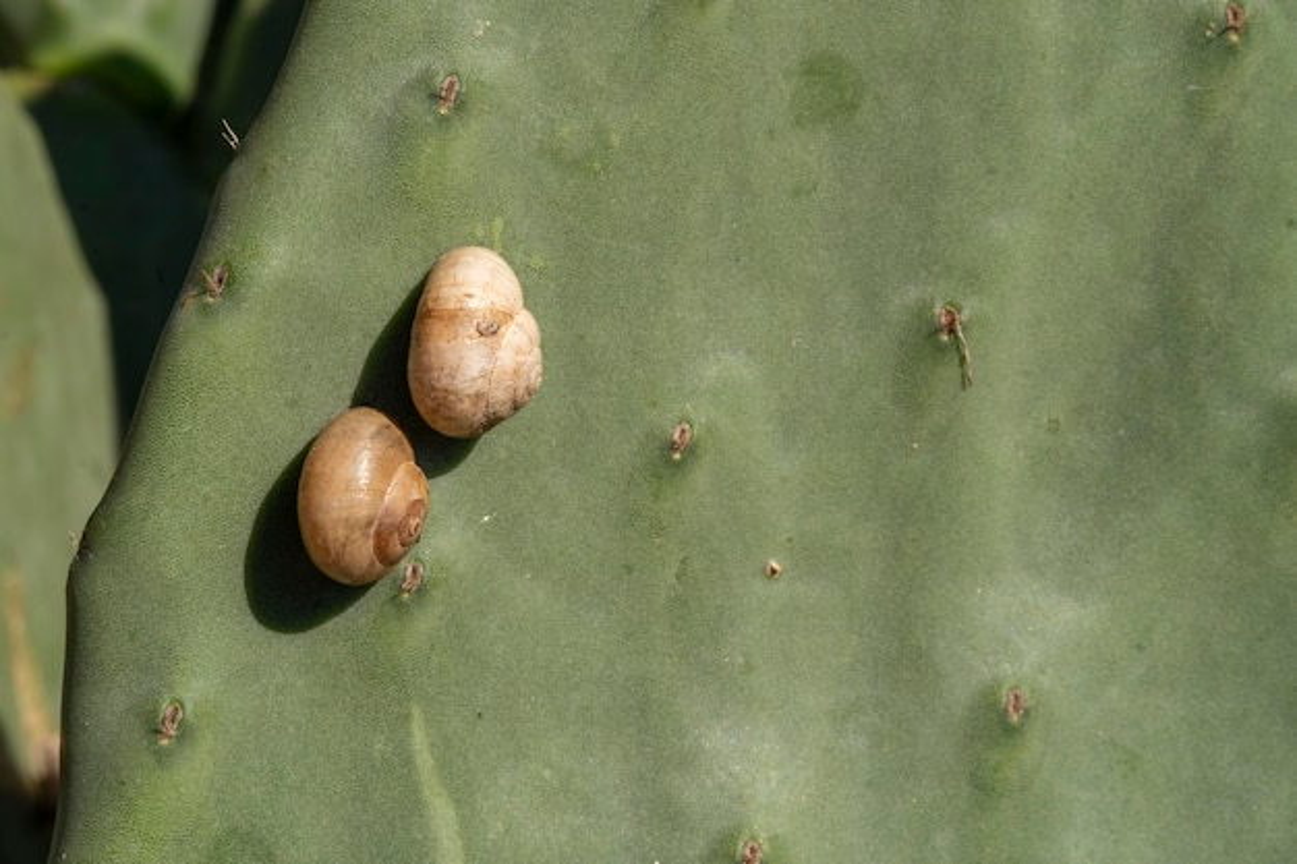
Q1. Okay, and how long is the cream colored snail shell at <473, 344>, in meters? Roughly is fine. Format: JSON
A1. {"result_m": 0.02}

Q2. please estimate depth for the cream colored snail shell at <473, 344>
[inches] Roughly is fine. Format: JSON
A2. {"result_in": 9}

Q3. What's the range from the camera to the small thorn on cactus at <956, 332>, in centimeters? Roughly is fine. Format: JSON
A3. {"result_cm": 25}

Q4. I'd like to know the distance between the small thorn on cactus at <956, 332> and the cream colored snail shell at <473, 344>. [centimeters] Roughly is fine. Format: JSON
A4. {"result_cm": 5}

